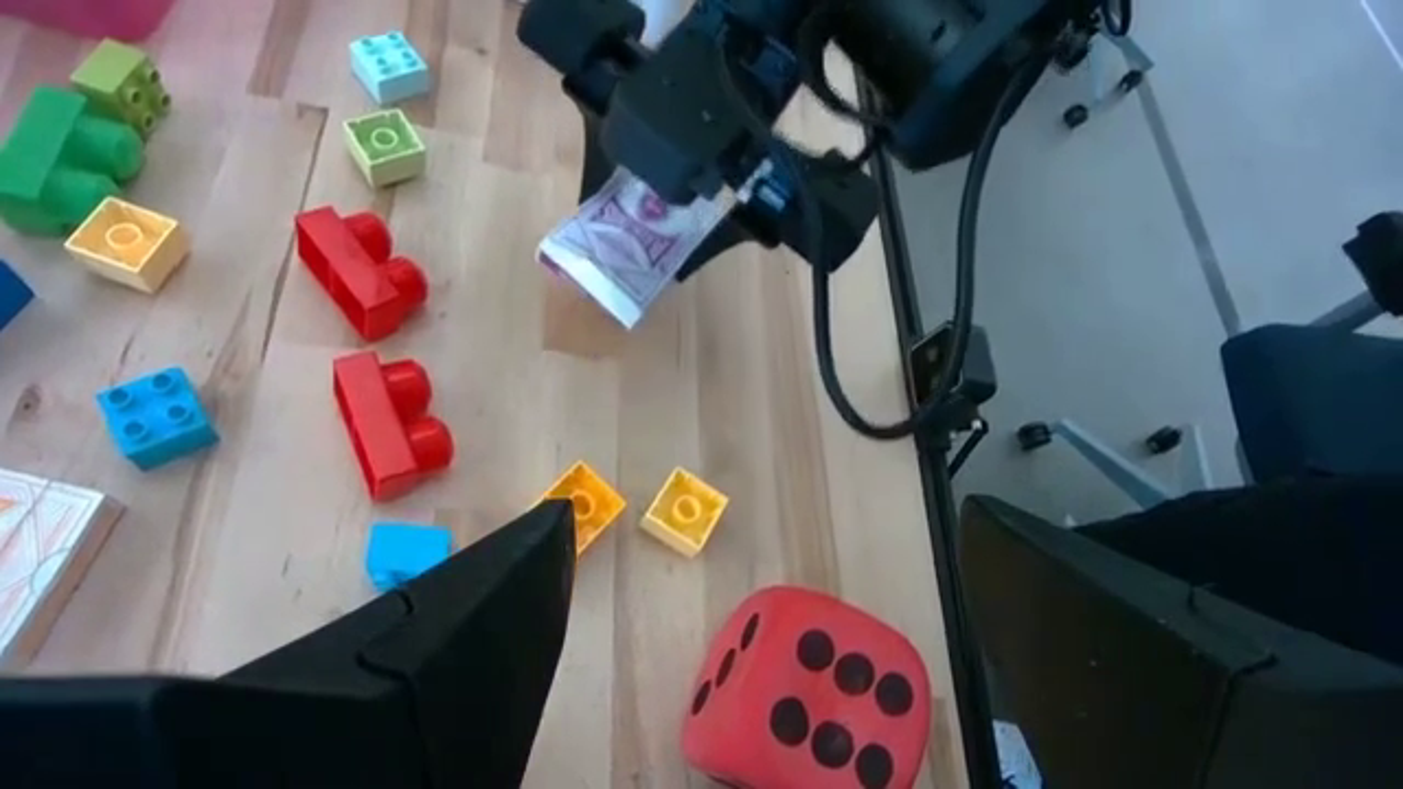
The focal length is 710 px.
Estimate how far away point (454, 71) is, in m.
0.451
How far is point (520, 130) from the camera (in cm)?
44.8
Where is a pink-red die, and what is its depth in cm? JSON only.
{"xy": [812, 680], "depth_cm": 28.0}
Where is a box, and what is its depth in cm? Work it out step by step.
Position in the image: (632, 237)
Endpoints: (596, 192), (682, 264)
Size in the image = sqrt((682 - 596)^2 + (264 - 192)^2) = 112 px
Physical size: about 5.8 cm
Distance = focal length * physical size / size in the image = 710 * 5.8 / 112 = 36.8 cm
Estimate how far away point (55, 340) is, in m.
0.318
